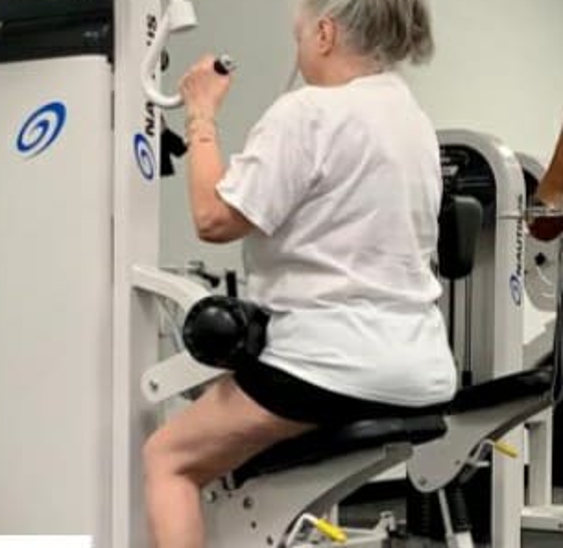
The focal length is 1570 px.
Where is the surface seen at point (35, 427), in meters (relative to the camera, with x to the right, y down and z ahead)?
(-0.49, 0.31, 3.15)

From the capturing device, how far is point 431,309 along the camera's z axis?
9.33 ft

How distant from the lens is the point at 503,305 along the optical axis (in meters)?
4.31

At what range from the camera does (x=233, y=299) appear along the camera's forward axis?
2.73 meters

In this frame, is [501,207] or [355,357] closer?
[355,357]

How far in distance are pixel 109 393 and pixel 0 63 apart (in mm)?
712

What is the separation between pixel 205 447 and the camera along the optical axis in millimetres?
2819

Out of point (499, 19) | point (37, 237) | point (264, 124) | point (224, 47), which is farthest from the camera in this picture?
point (499, 19)

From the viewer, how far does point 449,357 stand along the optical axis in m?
2.91

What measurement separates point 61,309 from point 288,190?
67 cm

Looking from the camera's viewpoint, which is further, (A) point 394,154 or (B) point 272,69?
(B) point 272,69

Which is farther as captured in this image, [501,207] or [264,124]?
[501,207]

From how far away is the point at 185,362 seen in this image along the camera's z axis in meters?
3.01

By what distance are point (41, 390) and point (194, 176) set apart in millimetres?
685

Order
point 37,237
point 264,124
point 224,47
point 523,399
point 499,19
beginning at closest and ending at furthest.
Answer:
1. point 264,124
2. point 37,237
3. point 523,399
4. point 224,47
5. point 499,19

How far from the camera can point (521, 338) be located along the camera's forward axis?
14.3 feet

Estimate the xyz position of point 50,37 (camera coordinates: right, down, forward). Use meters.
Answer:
(-0.46, -0.47, 3.15)

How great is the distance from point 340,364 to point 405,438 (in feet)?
0.70

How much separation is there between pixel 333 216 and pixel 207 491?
25.3 inches

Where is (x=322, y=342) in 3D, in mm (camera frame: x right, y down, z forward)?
(70, 117, 2700)

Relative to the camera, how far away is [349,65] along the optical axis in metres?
2.81

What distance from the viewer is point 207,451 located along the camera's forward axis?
282 centimetres

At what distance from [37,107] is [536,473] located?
2769mm
